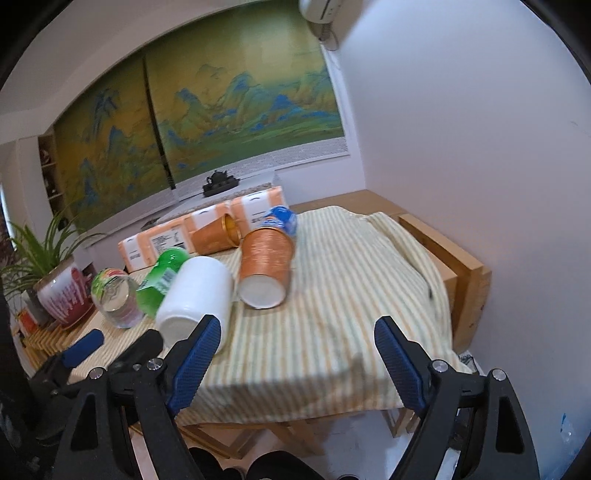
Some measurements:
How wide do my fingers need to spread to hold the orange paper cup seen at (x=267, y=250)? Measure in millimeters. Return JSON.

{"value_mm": 58}

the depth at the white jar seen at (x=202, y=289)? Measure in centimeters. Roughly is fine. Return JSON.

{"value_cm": 23}

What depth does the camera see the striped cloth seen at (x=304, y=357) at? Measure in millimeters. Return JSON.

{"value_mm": 187}

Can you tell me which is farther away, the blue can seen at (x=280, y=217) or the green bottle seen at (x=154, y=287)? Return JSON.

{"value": "blue can"}

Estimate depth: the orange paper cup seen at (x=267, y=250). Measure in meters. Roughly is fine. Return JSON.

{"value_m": 0.26}

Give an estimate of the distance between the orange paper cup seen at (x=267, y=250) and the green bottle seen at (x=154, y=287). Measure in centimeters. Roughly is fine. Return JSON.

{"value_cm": 16}

